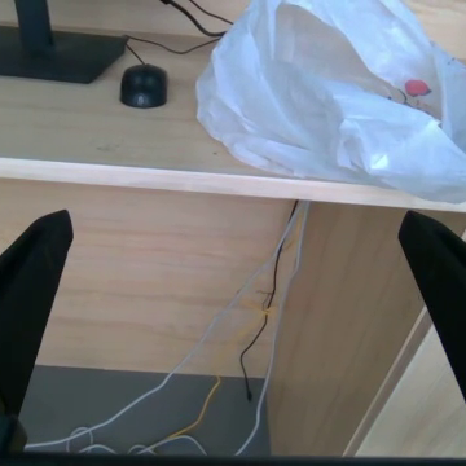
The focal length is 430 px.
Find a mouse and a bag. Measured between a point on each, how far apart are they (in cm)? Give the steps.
Mouse: at (144, 92), depth ≈ 45.0 cm
Bag: at (339, 101), depth ≈ 26.3 cm
Offset in the image plane ≈ 16.5 cm
Depth offset = 45.0 - 26.3 = 18.7 cm
Straight-line distance = sqrt(offset in the image plane^2 + depth offset^2) = sqrt(16.5^2 + 18.7^2) = 24.9 cm
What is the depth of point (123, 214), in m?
0.939
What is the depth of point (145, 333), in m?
1.179
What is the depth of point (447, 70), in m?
0.432
